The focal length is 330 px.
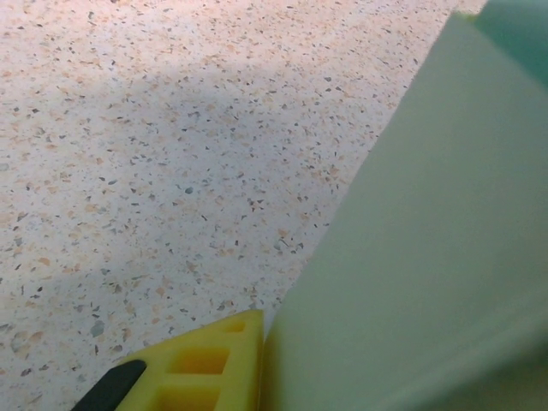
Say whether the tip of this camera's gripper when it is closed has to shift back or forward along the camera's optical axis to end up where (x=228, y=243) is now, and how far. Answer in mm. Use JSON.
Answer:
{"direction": "forward", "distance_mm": 45}

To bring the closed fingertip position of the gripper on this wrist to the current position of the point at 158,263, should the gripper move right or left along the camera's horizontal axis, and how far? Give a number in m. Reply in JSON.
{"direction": "left", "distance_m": 0.046}

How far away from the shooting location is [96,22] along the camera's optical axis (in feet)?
0.60

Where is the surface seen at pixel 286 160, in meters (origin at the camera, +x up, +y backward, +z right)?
(0.022, -0.163, 0.006)

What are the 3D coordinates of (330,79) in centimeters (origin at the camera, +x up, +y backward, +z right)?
(7.5, -19.8, 3.3)

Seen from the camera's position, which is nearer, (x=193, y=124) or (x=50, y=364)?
(x=50, y=364)

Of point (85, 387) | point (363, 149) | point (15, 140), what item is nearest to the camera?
point (85, 387)

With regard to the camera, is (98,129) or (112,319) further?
(98,129)

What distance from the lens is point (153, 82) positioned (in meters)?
0.17

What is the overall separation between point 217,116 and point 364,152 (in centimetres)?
7.9

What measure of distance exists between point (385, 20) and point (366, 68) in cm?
6.3

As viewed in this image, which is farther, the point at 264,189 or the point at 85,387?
the point at 264,189

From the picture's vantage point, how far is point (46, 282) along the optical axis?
0.387 feet

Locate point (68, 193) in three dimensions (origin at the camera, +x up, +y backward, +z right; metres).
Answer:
(0.005, -0.135, -0.083)

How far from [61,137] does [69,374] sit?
0.10 metres

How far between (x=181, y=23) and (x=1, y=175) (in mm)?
128

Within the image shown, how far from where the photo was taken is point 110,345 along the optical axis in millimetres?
112

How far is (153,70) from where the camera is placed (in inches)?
6.88

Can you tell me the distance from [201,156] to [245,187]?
0.03m

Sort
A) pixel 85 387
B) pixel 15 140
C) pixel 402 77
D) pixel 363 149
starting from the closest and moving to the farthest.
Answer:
1. pixel 85 387
2. pixel 15 140
3. pixel 363 149
4. pixel 402 77

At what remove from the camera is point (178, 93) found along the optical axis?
170mm

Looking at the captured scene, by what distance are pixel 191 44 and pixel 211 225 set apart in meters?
0.11

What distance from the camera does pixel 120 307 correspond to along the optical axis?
0.12 meters

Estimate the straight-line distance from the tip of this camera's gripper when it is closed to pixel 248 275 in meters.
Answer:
0.04

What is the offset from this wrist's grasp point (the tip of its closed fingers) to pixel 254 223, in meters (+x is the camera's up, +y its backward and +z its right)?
(0.026, -0.051, -0.010)

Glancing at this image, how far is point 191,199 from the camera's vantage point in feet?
0.47

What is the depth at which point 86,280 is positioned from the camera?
121mm
